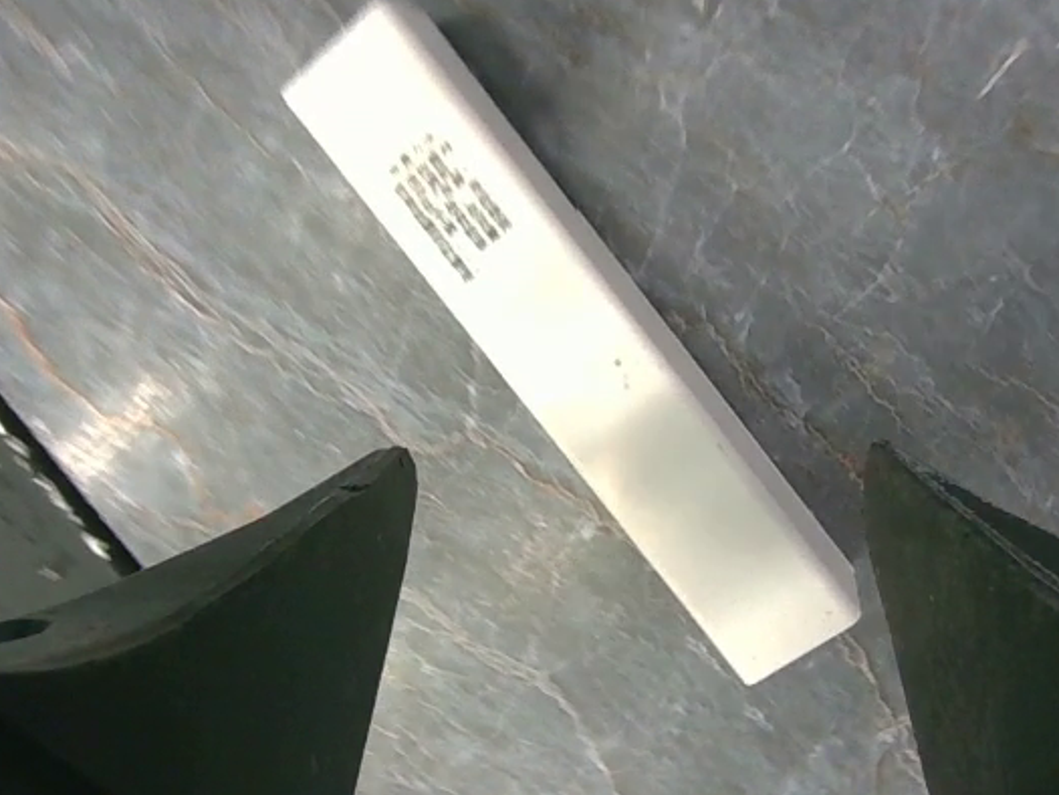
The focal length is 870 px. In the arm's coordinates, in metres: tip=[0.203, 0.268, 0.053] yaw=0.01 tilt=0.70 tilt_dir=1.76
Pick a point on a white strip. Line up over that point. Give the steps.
White strip: pixel (388, 99)
Where the gripper would land: (654, 426)
Offset right in the image ≈ -0.050 m
Offset up in the image ≈ 0.064 m
Image right, in the arm's axes = (cos(yaw), sin(yaw)) = (cos(0.01), sin(0.01)) = (1.000, 0.010)
Image up, in the arm's axes = (-sin(yaw), cos(yaw)) = (-0.010, 1.000)
Move = offset right * image right + offset up * image up = -0.050 * (1.000, 0.010) + 0.064 * (-0.010, 1.000) = (-0.051, 0.064) m
Target = tip + move = (0.203, 0.268) + (-0.051, 0.064) = (0.152, 0.332) m
Distance to move = sqrt((-0.051)^2 + 0.064^2) = 0.082 m
Lined up already (within 0.02 m)? 0.082 >= 0.02, so no
